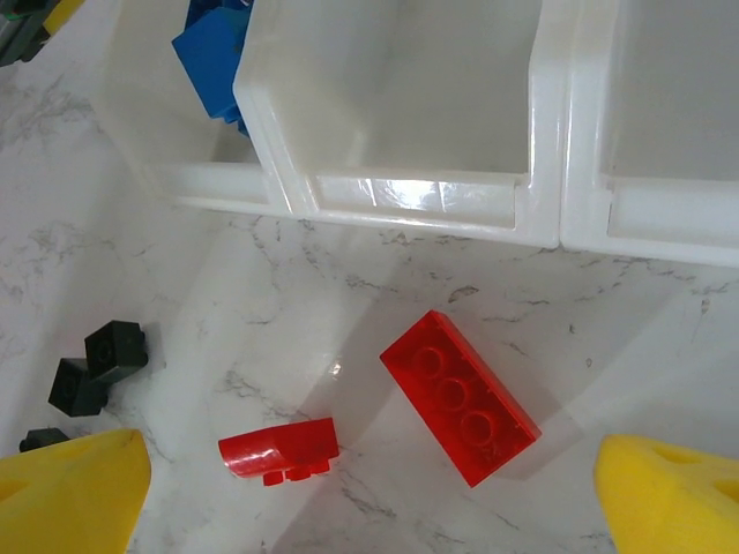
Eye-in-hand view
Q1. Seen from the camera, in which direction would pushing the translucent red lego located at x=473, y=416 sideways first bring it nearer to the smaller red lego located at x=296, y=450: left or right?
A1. left

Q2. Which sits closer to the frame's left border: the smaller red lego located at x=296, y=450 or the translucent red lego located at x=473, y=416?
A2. the smaller red lego

